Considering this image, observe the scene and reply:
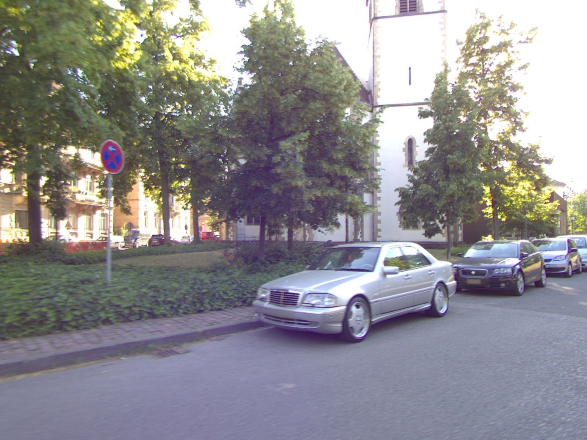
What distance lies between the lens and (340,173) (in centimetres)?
1113

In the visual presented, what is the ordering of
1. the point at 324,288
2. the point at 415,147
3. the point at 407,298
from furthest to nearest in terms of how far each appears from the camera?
1. the point at 415,147
2. the point at 407,298
3. the point at 324,288

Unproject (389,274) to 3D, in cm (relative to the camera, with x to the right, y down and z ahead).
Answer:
(155, 85, 657)

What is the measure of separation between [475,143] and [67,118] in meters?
18.2

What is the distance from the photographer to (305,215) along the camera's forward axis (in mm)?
11119

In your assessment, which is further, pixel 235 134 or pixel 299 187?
pixel 235 134

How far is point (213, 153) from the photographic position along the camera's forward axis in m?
11.6

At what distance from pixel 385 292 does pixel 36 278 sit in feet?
19.3

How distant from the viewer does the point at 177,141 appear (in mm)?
28520

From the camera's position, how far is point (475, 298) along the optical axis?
31.1ft

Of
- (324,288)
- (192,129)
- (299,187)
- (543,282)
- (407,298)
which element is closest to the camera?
(324,288)

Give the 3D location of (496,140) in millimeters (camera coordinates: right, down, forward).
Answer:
(12385, -4678, 25276)

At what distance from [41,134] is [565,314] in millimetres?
12140

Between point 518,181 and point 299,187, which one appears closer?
point 299,187

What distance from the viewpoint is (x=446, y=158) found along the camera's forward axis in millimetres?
19982

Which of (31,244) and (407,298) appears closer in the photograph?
(407,298)

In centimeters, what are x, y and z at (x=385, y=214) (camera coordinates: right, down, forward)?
(790, -44, 3493)

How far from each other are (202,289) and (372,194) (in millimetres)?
29082

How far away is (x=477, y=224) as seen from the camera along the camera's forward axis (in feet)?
134

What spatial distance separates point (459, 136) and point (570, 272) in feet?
26.7

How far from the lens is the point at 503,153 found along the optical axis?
81.3ft

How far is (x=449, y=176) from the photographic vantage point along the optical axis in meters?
19.8

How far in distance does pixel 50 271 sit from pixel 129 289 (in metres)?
1.67
